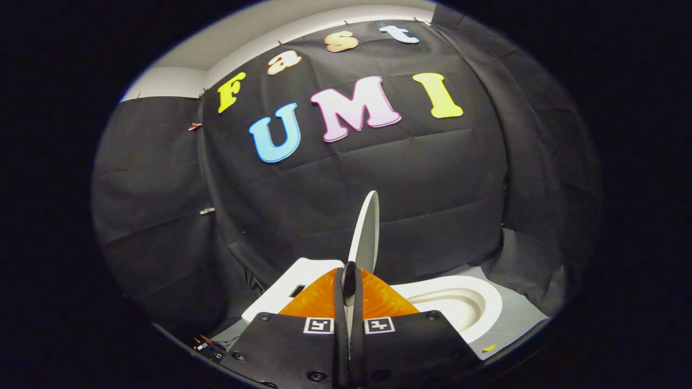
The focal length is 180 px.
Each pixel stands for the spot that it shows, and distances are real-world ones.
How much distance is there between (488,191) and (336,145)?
2.700 ft

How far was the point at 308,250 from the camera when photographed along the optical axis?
0.98 metres

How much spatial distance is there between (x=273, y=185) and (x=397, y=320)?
0.94 metres

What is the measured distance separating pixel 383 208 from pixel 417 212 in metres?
0.17

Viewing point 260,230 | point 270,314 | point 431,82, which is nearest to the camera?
point 270,314

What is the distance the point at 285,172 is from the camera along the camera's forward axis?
0.85 metres

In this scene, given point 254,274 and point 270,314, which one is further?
point 254,274

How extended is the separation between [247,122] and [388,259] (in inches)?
47.45

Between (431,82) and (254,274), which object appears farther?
(254,274)

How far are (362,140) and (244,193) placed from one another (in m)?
0.76

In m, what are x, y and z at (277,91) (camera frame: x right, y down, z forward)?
(-0.421, -0.729, 0.763)

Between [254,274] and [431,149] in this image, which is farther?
[254,274]

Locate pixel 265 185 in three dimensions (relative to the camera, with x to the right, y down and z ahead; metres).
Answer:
(-0.465, -0.103, 0.889)

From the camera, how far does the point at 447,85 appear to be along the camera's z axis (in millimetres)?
630

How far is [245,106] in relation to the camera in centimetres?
80.5

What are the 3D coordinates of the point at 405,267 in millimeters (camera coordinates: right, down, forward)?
(303, 419, 893)

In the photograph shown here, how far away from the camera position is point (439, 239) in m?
0.82

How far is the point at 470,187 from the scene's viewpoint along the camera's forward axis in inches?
28.83

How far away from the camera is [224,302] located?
876 mm

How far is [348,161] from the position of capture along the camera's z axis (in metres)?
0.78

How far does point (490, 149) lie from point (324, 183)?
89.3 centimetres

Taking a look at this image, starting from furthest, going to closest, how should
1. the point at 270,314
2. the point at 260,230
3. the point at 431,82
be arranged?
the point at 260,230
the point at 431,82
the point at 270,314

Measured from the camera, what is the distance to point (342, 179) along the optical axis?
81.6 centimetres
